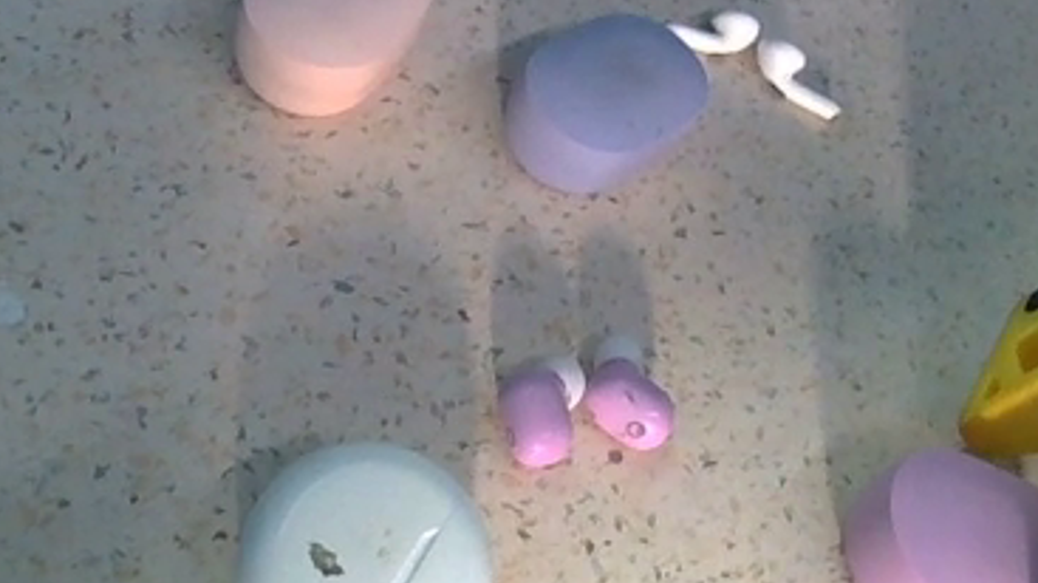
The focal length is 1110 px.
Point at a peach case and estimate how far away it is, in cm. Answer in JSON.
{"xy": [332, 18], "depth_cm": 27.2}
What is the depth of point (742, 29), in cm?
34.6
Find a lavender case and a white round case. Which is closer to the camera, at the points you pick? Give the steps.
Lavender case: pixel (609, 100), depth: about 28.5 cm
White round case: pixel (366, 575), depth: about 20.0 cm
Compare the depths: 20.0 < 28.5
Closer: white round case
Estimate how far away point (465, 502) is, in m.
0.217
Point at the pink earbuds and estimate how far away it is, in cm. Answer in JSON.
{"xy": [634, 408], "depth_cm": 24.9}
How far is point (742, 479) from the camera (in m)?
0.263
